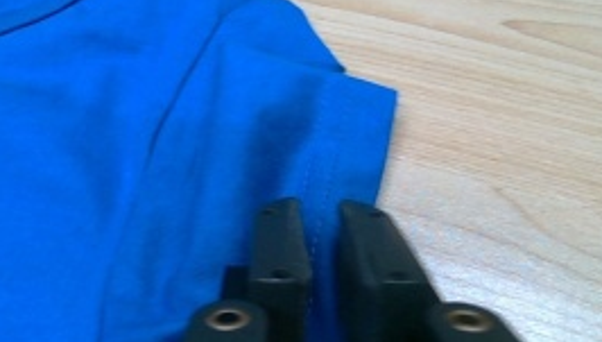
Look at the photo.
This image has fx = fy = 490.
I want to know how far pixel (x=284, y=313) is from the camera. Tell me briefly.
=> That's 7.1 cm.
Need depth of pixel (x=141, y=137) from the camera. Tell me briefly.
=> 11.8 cm from the camera.
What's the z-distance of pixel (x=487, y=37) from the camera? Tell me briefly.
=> Roughly 15.4 cm from the viewpoint.
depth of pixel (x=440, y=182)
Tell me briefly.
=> About 12.6 cm.
